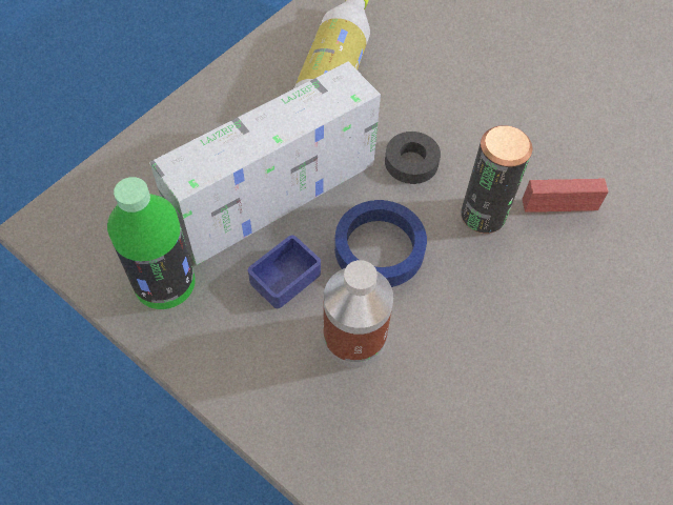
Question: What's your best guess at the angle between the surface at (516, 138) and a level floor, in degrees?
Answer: 1

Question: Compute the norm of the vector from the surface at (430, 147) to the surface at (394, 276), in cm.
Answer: 18.8

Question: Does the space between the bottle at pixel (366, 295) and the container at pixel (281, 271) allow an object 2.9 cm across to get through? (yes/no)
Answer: Yes

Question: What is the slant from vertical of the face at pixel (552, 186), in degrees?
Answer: 89

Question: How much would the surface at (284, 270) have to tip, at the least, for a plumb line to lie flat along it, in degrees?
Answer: 90

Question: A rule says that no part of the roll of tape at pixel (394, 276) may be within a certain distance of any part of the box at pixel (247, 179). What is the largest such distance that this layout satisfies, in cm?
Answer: 4.8

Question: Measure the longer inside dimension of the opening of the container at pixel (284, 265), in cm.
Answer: 6.0

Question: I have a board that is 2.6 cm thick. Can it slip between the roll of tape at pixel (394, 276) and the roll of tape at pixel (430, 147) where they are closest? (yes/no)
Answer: Yes

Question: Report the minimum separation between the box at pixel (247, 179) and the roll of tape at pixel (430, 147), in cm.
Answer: 1.4

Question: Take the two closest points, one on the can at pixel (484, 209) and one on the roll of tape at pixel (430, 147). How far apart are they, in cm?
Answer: 5.2

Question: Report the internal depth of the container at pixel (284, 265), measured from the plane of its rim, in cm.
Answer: 2.2

